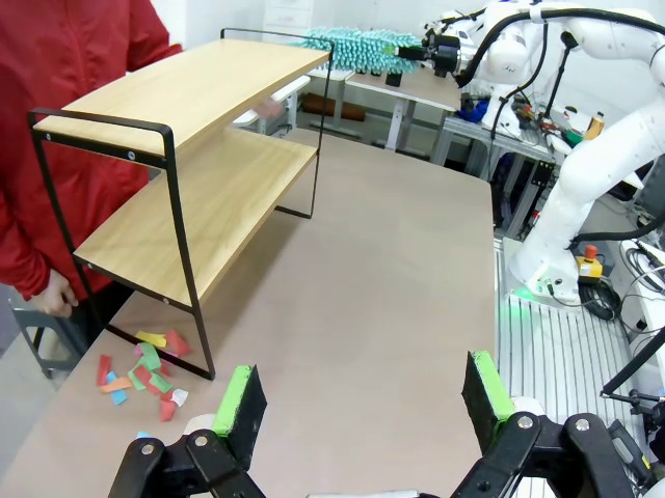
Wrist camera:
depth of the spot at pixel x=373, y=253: 71.9 centimetres
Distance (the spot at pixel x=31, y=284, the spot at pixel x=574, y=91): 390.9 centimetres
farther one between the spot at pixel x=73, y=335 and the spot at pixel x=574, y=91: the spot at pixel x=574, y=91
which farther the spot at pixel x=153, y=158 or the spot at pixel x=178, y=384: the spot at pixel x=178, y=384
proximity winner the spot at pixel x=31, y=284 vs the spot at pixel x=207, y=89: the spot at pixel x=207, y=89
